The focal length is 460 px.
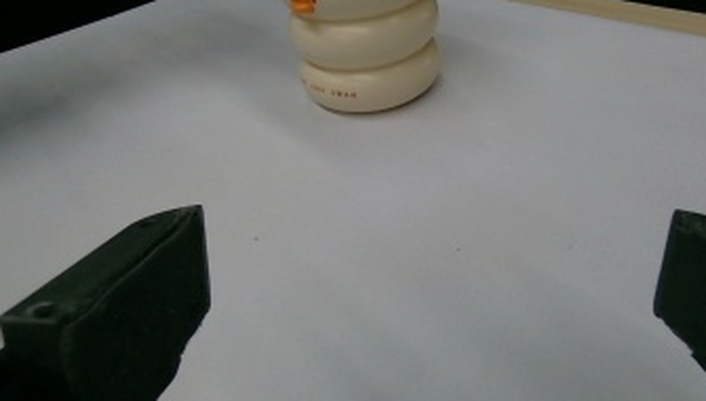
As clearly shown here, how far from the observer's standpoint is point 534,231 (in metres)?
0.218

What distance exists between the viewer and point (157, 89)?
0.400 metres

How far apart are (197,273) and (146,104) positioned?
34.2cm

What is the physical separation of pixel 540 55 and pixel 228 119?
0.241 metres

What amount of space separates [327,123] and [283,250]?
0.113 meters

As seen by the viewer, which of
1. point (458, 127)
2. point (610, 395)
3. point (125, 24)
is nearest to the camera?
point (610, 395)

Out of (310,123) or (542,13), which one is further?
(542,13)

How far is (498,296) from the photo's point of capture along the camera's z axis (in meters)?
0.196

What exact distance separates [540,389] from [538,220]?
86 mm

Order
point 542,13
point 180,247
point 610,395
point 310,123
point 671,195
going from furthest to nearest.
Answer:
1. point 542,13
2. point 310,123
3. point 671,195
4. point 610,395
5. point 180,247

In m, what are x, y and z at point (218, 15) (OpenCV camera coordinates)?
(-0.150, -0.207, 0.517)

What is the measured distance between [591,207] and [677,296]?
16.0 cm

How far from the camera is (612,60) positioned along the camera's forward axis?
318 mm

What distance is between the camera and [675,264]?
0.248ft

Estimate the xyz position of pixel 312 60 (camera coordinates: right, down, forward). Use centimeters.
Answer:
(-2.5, -9.1, 29.7)

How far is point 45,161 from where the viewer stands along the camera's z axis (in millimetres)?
344

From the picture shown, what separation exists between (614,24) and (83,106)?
451 mm

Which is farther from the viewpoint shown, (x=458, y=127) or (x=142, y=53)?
(x=142, y=53)

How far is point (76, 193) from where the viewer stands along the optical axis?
0.308 meters

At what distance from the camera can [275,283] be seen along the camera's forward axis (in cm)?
22.4

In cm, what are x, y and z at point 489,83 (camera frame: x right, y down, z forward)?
(9.9, -8.4, 32.2)

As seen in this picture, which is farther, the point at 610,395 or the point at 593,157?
the point at 593,157

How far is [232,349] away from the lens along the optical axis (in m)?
0.202
